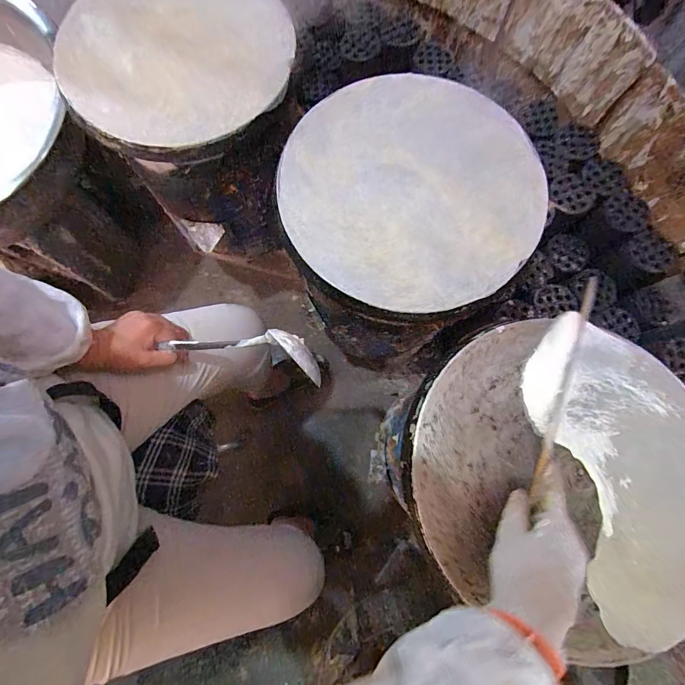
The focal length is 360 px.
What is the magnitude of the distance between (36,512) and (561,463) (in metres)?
0.51

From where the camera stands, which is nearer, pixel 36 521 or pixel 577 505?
pixel 36 521

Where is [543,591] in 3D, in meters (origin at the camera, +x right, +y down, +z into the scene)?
(0.166, 0.207, 0.301)

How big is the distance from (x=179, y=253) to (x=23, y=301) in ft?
2.58

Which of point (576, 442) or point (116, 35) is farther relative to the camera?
point (116, 35)

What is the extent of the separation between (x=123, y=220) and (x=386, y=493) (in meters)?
1.06

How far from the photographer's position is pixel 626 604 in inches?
15.79

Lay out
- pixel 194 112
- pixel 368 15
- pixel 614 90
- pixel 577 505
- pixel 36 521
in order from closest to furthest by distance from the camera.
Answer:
1. pixel 36 521
2. pixel 577 505
3. pixel 194 112
4. pixel 614 90
5. pixel 368 15

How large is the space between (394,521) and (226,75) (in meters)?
1.09

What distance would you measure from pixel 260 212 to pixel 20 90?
24.95 inches

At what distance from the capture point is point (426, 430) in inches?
17.36

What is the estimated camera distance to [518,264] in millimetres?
500

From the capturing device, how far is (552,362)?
1.472 ft

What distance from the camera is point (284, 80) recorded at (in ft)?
1.92

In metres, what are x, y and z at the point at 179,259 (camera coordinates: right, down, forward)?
(-0.519, -0.265, 1.159)

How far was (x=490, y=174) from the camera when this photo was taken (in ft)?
1.71

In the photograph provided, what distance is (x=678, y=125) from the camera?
75.5 centimetres

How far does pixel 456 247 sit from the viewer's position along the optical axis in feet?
1.63

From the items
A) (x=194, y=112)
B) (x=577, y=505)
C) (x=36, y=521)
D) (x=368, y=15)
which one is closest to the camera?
(x=36, y=521)

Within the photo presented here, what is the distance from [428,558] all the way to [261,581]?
61.2 cm

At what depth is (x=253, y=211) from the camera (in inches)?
31.27

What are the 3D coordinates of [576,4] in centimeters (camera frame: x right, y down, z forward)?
(52.6, -76.0, 81.7)

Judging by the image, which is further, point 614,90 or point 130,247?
point 130,247
